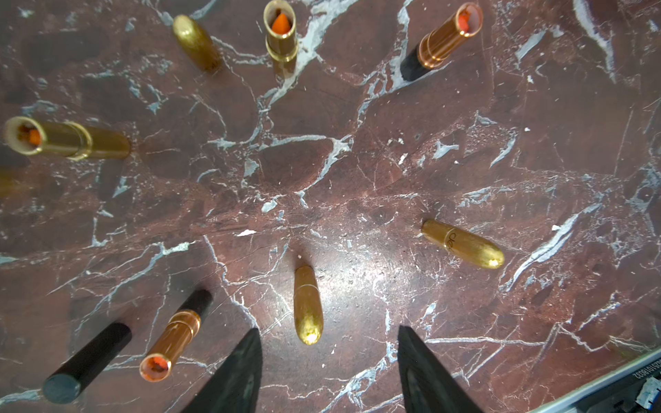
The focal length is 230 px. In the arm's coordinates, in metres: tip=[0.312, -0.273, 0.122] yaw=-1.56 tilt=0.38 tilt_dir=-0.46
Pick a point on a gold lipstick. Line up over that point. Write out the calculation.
Gold lipstick: at (308, 303)
Where the gripper would land: (308, 250)
Gap right in the picture ≈ -0.004 m
Gap up in the picture ≈ -0.016 m
Picture right, in the arm's axes = (cos(yaw), sin(yaw)) = (cos(-1.56), sin(-1.56)) = (0.011, -1.000)
Picture up, in the arm's axes = (-sin(yaw), cos(yaw)) = (1.000, 0.011)
Move = gap right × picture right + gap up × picture up = -0.004 × (0.011, -1.000) + (-0.016) × (1.000, 0.011) = (-0.016, 0.004) m
New position = tip + move = (0.312, -0.273) + (-0.016, 0.004) = (0.296, -0.269) m
Length of the move = √((-0.016)² + 0.004²) = 0.016 m
Already lined up (within 0.02 m)? 0.016 < 0.02, so yes
